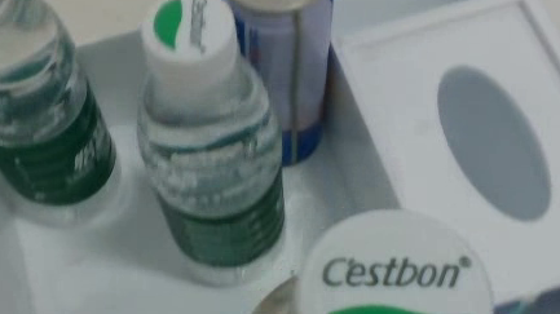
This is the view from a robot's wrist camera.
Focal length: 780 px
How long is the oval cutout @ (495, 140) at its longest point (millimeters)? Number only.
83

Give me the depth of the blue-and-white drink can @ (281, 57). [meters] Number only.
0.357

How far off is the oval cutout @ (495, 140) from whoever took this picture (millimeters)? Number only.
367

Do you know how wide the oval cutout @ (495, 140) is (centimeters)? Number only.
3.9

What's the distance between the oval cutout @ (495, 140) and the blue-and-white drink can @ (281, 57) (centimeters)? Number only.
10.8

